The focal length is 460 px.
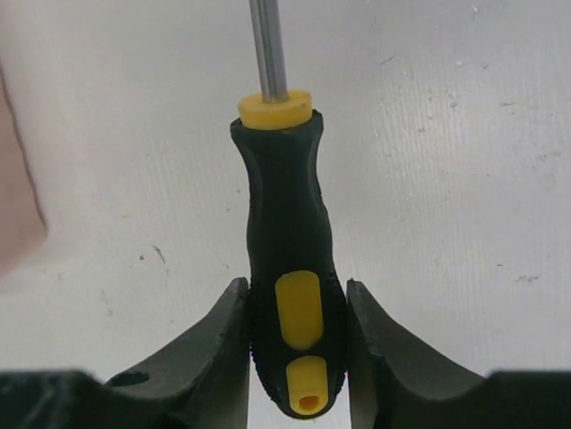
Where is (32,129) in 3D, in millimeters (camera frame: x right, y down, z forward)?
(-197, -66, 371)

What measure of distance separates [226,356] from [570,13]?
13.10 inches

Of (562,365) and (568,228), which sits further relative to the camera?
(562,365)

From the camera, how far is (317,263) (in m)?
0.122

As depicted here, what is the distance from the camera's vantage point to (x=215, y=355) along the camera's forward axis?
0.085m

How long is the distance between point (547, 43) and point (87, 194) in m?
0.357

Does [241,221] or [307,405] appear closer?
[307,405]

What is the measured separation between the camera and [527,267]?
343 mm

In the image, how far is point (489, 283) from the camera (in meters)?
0.350

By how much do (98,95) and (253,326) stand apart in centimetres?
30.4

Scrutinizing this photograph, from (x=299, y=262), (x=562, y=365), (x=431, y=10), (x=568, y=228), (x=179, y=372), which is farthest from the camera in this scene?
(x=562, y=365)

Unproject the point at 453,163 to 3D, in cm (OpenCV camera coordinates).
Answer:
(12.2, -3.7, 33.2)

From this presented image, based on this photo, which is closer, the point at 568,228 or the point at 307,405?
the point at 307,405

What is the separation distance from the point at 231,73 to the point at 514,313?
283 mm

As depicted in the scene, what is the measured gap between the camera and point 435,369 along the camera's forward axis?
0.075 m

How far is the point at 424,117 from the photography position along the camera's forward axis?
32.7cm

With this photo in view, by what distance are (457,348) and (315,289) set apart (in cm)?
29.2

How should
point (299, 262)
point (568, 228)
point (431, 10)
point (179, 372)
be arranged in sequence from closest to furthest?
1. point (179, 372)
2. point (299, 262)
3. point (431, 10)
4. point (568, 228)

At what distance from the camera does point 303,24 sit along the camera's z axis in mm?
323

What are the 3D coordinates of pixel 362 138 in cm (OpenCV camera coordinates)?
(5.6, -5.5, 33.6)

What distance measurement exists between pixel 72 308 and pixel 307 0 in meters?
0.315

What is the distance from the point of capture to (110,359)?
41.3 centimetres

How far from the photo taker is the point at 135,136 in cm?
36.0
